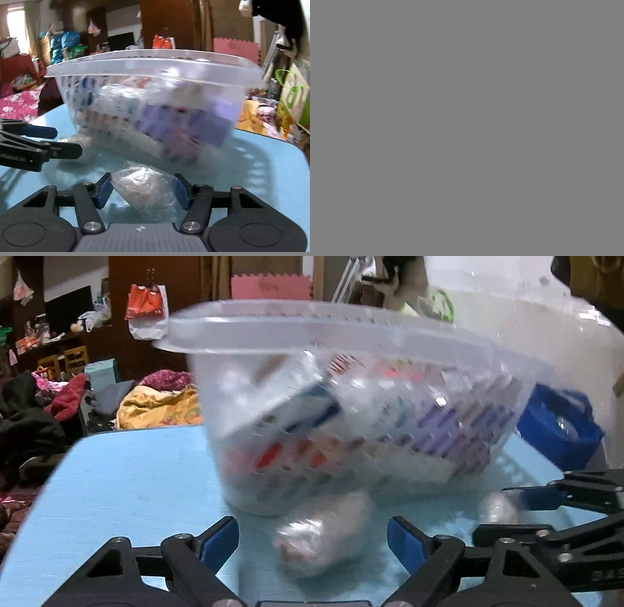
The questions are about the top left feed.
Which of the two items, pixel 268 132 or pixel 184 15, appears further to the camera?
pixel 184 15

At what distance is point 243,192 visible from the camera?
79 mm

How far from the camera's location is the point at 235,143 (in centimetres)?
24.9

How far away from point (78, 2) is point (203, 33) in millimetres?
2477

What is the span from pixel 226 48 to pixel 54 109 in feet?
8.519

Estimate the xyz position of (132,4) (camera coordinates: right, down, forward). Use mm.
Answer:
(-375, -2270, 2520)

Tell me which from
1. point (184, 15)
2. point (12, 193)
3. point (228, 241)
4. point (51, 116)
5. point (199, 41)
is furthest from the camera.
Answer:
point (199, 41)

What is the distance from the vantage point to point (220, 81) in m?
0.111

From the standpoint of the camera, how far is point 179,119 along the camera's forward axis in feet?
0.470

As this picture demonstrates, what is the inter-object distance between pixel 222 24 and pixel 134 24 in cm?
158.4

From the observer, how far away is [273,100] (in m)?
1.074

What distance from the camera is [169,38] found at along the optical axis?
2153 millimetres

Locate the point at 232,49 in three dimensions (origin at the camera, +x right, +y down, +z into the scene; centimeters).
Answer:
(121.4, -119.9, 222.5)

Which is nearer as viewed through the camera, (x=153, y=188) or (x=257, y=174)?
(x=153, y=188)

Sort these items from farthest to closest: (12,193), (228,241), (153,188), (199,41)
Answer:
(199,41)
(12,193)
(153,188)
(228,241)

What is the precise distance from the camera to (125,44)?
276.5cm

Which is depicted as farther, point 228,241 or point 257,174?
point 257,174

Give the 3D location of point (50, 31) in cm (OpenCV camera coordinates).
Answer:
(-215.4, -204.4, 263.6)

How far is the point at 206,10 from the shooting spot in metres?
2.092

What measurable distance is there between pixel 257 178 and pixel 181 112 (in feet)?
0.463

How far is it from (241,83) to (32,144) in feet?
0.633

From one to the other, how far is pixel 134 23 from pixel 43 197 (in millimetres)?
3355

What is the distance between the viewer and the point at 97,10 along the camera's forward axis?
2.567 m
